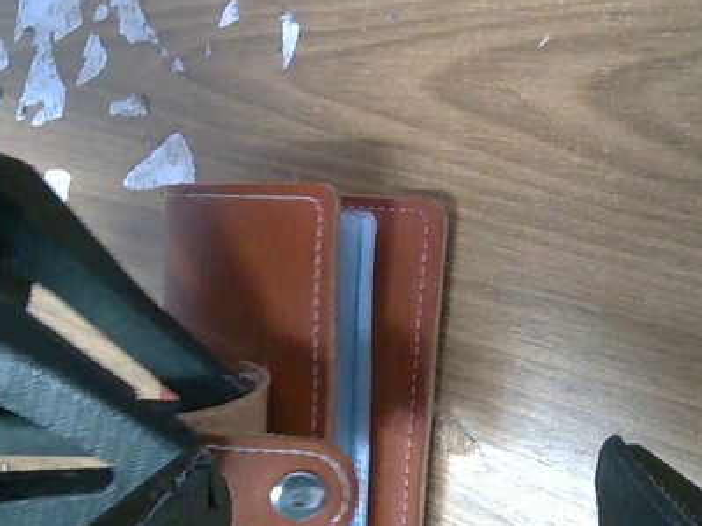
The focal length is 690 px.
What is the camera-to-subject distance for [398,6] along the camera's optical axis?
0.521 feet

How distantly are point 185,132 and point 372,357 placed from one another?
0.313ft

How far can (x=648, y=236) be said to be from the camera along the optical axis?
12.6cm

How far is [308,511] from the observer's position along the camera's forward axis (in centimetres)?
12.0

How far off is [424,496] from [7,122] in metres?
0.213

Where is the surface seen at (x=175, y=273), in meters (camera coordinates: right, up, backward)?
(-0.044, -0.003, -0.180)

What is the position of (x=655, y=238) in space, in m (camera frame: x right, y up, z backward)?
(0.057, 0.005, -0.125)

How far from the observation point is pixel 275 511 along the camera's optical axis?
120mm

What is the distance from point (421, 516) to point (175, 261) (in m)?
0.087

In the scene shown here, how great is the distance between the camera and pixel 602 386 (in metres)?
0.132

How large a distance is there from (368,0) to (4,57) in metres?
0.172

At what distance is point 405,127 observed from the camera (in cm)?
15.8

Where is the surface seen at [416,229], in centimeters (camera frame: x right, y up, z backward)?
(1.4, 0.7, -15.0)

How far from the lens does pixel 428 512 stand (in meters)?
0.158

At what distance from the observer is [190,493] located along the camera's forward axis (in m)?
0.081

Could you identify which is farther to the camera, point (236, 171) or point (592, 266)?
point (236, 171)

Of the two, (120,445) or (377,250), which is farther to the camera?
(377,250)

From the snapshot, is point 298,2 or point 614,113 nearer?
point 614,113

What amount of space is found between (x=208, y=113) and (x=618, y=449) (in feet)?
0.496

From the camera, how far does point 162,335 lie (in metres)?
0.147

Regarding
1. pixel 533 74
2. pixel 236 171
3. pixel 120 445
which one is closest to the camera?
pixel 120 445

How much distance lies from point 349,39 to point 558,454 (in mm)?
107

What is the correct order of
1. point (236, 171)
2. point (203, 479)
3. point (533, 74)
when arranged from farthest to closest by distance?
point (236, 171)
point (533, 74)
point (203, 479)
